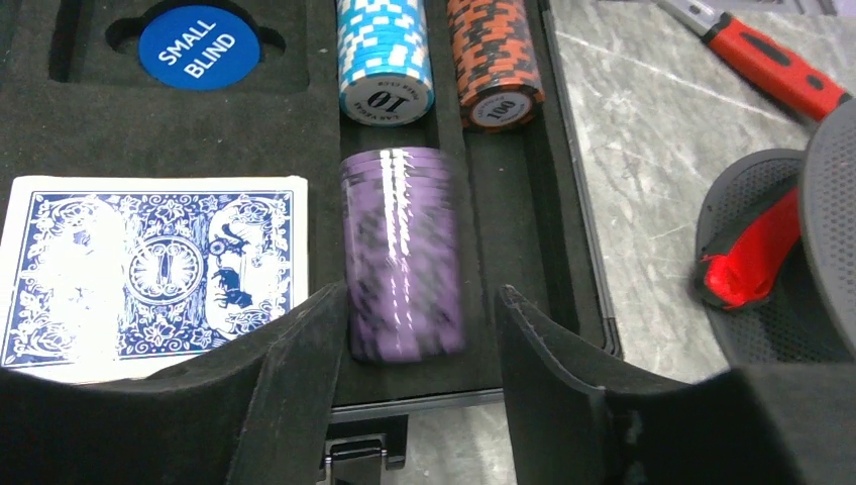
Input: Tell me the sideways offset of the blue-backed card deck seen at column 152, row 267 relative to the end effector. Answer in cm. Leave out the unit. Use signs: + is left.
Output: +8.5
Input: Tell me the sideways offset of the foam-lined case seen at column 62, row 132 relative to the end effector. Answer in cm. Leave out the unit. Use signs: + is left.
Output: +12.4
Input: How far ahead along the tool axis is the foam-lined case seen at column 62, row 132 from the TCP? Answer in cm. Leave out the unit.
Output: 4.3
